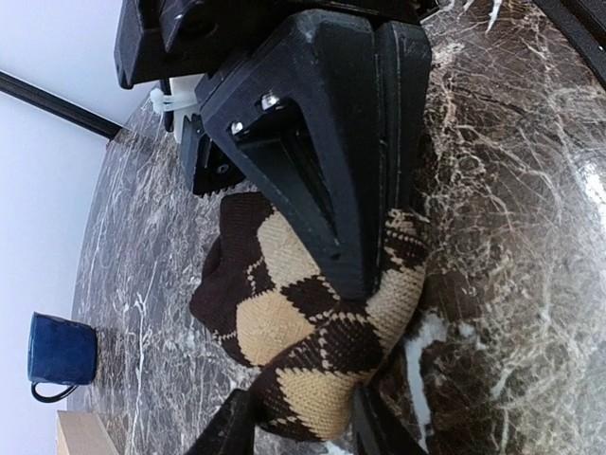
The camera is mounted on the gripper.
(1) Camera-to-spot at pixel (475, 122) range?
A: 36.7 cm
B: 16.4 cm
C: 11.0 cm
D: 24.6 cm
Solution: C: 11.0 cm
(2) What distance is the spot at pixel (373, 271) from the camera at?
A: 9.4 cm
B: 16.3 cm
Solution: A: 9.4 cm
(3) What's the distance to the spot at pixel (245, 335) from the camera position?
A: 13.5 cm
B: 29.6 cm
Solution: A: 13.5 cm
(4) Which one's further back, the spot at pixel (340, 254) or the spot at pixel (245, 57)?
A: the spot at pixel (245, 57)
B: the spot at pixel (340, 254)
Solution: B: the spot at pixel (340, 254)
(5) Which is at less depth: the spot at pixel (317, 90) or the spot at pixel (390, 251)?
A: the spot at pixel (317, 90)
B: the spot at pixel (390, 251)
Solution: A: the spot at pixel (317, 90)
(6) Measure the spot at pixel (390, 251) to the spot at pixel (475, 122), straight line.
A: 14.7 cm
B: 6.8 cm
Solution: B: 6.8 cm
